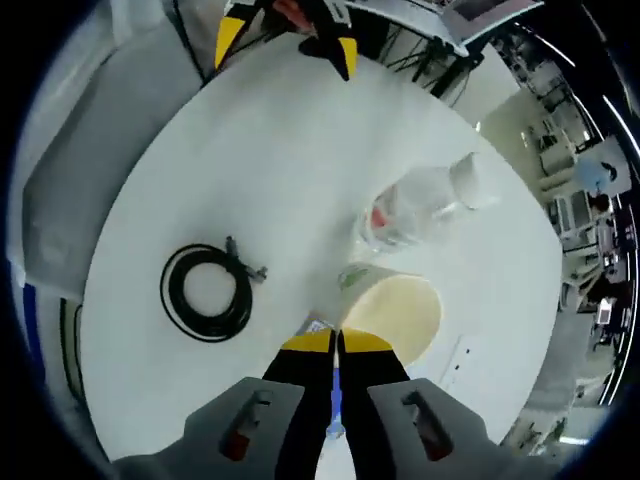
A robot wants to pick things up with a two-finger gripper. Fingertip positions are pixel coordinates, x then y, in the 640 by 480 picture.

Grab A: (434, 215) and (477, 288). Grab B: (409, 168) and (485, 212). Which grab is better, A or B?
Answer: B

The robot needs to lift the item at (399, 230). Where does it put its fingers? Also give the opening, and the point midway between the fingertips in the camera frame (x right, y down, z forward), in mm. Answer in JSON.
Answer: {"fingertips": [[422, 162], [477, 225]], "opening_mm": 59, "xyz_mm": [79, -25, 121]}

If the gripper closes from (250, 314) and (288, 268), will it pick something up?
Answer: No

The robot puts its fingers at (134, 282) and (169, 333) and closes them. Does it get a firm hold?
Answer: No

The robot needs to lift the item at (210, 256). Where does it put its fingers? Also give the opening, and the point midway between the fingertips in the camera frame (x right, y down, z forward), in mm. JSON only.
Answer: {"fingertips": [[200, 236], [206, 274]], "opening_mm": 44, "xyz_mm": [-143, 25, 204]}

